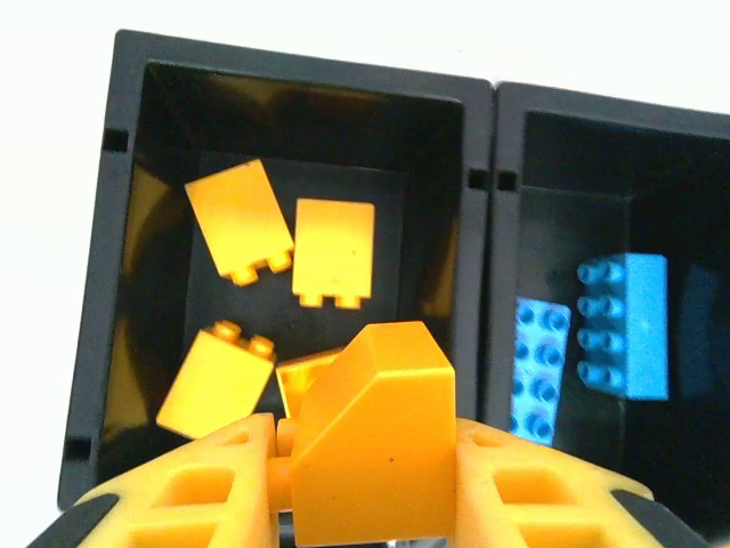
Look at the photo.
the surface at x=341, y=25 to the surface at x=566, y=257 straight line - 16.3 centimetres
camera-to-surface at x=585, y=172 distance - 20.4 centimetres
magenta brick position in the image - not found
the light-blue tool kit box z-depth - not visible
